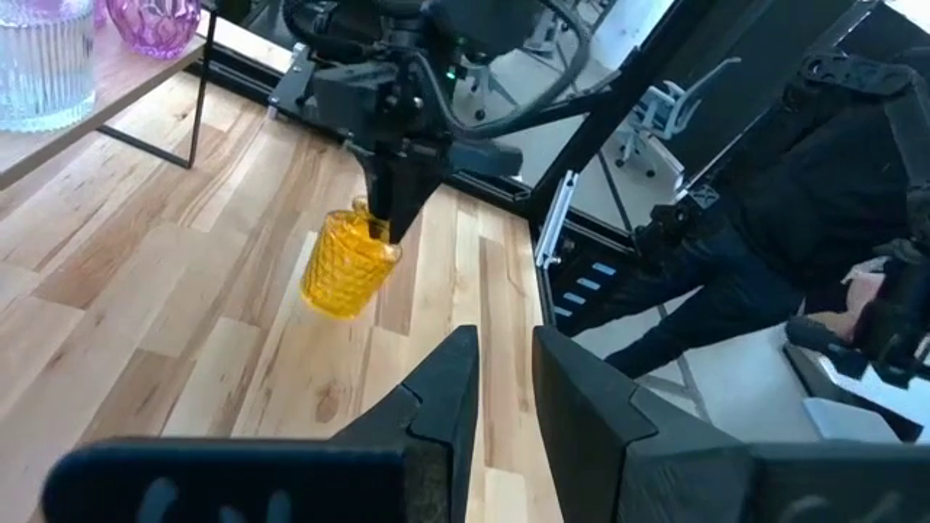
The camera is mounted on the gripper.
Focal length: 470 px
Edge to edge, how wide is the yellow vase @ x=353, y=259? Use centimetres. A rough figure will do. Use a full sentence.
The real width of the yellow vase @ x=353, y=259 is roughly 7 cm.

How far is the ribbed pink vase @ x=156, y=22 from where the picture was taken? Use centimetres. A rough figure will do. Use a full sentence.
The z-distance from the camera to the ribbed pink vase @ x=156, y=22 is 35 cm.

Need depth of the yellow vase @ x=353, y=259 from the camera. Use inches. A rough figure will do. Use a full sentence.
In this image, the depth of the yellow vase @ x=353, y=259 is roughly 15 in.

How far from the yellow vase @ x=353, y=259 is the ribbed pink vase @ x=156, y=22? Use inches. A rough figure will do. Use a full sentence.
Going straight from the ribbed pink vase @ x=156, y=22 to the yellow vase @ x=353, y=259 covers 9 in.

